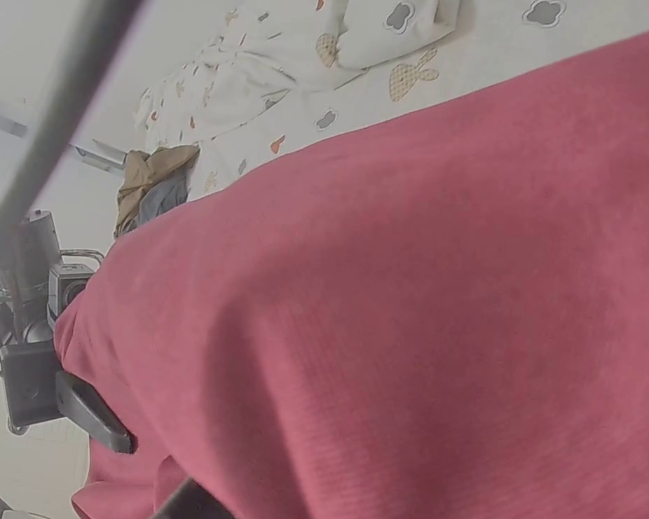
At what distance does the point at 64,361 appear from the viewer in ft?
0.600

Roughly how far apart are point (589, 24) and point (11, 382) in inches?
20.94

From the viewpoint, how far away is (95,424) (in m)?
0.165

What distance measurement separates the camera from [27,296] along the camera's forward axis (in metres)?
0.232

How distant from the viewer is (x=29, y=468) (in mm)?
2145

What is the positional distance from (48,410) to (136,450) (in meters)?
0.080

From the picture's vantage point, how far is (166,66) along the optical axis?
1.451 metres

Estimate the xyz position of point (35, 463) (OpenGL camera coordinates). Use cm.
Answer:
(-223.5, -168.0, -220.5)

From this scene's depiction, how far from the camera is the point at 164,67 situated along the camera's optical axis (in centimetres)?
145.5

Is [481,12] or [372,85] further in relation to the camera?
[372,85]

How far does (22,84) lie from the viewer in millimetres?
1661

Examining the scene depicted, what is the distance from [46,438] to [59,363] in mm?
3352

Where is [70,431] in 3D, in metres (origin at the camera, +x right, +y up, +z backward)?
(-2.090, -1.499, -2.531)

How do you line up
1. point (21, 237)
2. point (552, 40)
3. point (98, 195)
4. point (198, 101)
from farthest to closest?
point (98, 195) → point (198, 101) → point (552, 40) → point (21, 237)

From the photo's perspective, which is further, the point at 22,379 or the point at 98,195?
the point at 98,195

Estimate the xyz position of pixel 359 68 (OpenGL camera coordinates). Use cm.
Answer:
(5.4, 27.9, -48.8)

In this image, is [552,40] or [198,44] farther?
[198,44]

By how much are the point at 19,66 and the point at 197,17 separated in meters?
1.315

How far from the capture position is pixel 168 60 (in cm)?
140.4

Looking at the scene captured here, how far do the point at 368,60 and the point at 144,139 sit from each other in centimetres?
143.7

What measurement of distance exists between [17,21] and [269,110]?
154.0 cm

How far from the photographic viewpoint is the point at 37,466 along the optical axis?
2204 millimetres

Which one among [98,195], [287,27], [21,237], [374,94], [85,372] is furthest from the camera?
[98,195]
